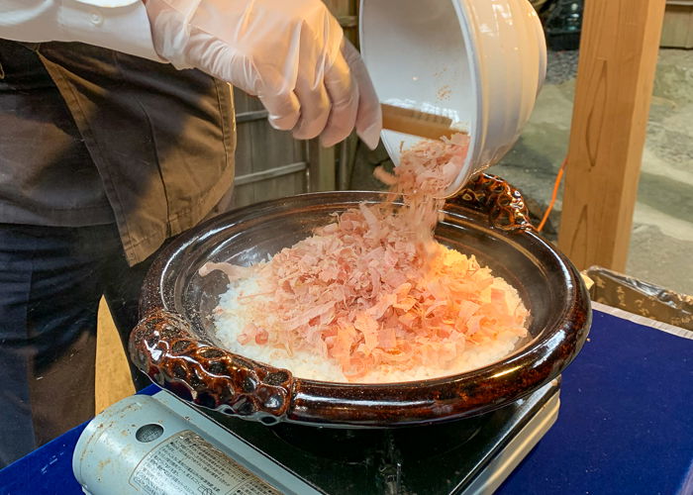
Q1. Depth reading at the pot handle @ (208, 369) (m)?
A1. Roughly 0.665m from the viewpoint.

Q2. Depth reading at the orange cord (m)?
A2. Roughly 1.509m from the viewpoint.

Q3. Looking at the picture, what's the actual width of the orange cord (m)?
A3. Somewhere near 0.009m.

